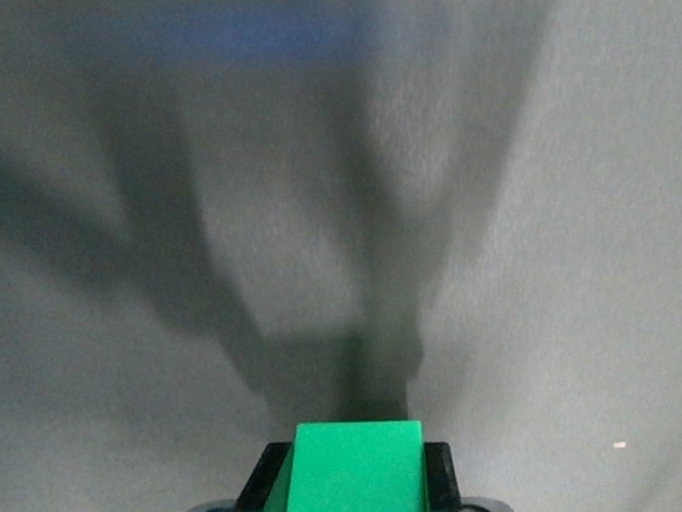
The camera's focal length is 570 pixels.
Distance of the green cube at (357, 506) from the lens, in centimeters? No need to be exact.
13 centimeters.
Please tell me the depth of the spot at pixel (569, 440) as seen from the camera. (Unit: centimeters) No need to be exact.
19 centimeters.
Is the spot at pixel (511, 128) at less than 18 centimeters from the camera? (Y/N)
Y.
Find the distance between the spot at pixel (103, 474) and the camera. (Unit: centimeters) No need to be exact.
20 centimeters.
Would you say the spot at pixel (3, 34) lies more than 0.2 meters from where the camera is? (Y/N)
N.
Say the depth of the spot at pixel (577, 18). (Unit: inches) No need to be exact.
4 inches.
